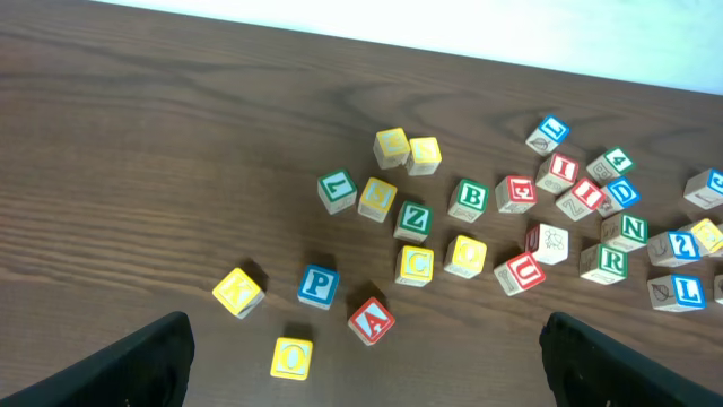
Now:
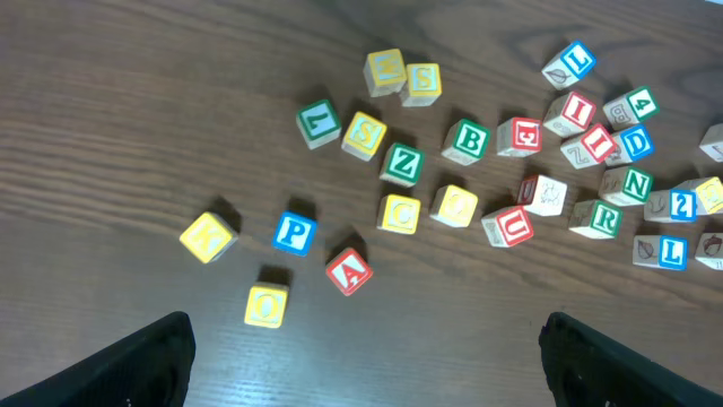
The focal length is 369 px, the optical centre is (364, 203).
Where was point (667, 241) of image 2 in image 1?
[678, 280]
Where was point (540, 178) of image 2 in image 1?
[541, 226]
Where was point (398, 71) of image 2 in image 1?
[402, 144]
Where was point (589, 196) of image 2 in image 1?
[592, 243]
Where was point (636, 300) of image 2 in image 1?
[668, 347]
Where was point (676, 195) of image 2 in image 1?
[673, 236]
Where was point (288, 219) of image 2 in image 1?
[312, 271]
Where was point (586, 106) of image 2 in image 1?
[570, 164]
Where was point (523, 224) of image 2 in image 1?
[534, 268]
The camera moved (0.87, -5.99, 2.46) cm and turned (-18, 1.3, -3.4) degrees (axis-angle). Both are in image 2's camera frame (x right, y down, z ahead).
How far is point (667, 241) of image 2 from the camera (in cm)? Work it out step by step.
Same point in image 1: (678, 280)
Lens distortion: small
With the camera's turn undone = (678, 280) rotated by (18, -1.3, 3.4) degrees = (656, 180)
Disparity in y = 180 − 241 = -61 px
Pixels from centre = 180 − 203 = -23 px
Depth = (focal length × move down − pixels from centre × move ahead) ÷ disparity = (369 × (-5.99) − (-23) × 2.46) ÷ (-61) = (-2210.31 − (-56.58)) ÷ (-61) = -2153.73 ÷ (-61) = 35.3 cm
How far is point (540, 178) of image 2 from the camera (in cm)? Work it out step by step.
Same point in image 1: (541, 226)
Lens distortion: small
With the camera's turn undone = (541, 226) rotated by (18, -1.3, 3.4) degrees = (537, 119)
Disparity in y = 119 − 178 = -59 px
Pixels from centre = 119 − 203 = -84 px
Depth = (focal length × move down − pixels from centre × move ahead) ÷ disparity = (369 × (-5.99) − (-84) × 2.46) ÷ (-59) = (-2210.31 − (-206.64)) ÷ (-59) = -2003.67 ÷ (-59) = 34.0 cm
